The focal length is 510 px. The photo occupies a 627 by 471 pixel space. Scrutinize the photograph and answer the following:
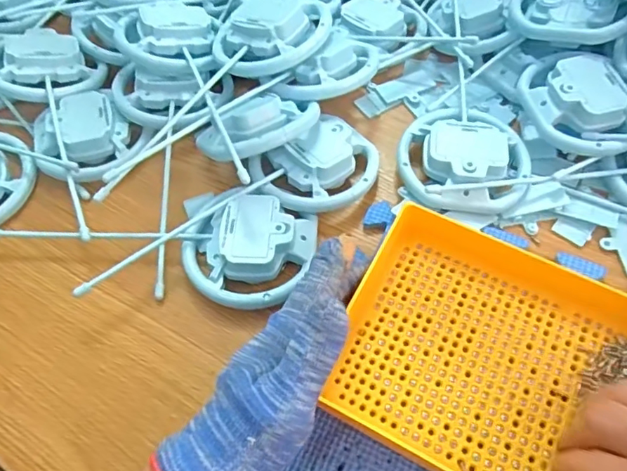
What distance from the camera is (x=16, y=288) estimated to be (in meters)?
0.402

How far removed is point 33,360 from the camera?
0.367 meters

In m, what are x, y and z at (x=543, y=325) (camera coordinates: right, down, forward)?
(0.152, 0.059, 0.336)

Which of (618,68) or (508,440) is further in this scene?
(618,68)

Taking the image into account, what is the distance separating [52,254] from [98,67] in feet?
0.657

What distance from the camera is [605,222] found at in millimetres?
390

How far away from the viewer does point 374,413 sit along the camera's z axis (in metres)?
0.314

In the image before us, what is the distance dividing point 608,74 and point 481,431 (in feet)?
0.976

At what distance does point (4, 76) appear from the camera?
468mm

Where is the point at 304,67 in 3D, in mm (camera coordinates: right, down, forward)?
(-8, -142, 428)

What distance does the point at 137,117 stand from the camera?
0.461 m

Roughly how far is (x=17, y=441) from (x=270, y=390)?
0.675 ft

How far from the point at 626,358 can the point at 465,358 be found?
9.8cm

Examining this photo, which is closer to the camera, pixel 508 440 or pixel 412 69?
pixel 508 440

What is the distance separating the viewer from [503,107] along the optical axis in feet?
1.507

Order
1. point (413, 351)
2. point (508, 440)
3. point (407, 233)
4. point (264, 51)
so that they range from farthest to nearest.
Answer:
point (264, 51), point (407, 233), point (413, 351), point (508, 440)

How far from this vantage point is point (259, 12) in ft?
1.424

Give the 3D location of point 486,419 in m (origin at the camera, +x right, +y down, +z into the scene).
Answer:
(0.104, 0.110, 0.309)

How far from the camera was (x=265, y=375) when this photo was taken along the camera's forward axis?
0.256 m

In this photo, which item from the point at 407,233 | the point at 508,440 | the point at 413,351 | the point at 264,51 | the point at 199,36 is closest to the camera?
the point at 508,440

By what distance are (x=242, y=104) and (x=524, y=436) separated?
30.6 centimetres

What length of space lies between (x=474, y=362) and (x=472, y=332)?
2.0 cm

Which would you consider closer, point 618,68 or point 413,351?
point 413,351
